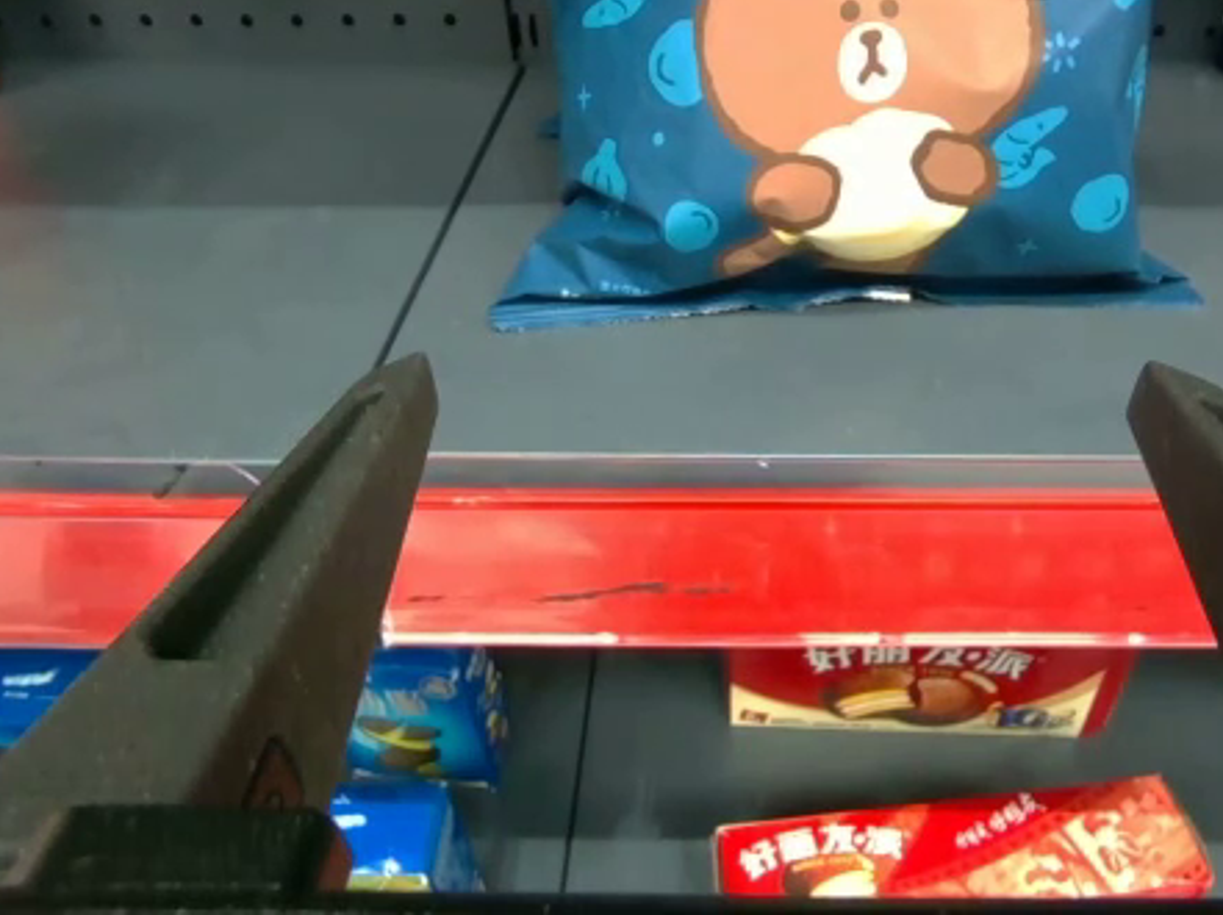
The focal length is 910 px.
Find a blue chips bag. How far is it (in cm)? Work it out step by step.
Position in the image: (844, 109)
Endpoints: (562, 122), (1141, 100)
Size in pixels = sqrt((1141 - 562)**2 + (122 - 100)**2) = 579 px
Real size ~ 17.2 cm
Depth = focal length * real size / size in pixels = 910 * 17.2 / 579 = 27.0 cm
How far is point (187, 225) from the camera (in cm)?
32.8
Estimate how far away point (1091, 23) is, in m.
0.254
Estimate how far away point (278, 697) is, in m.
0.078
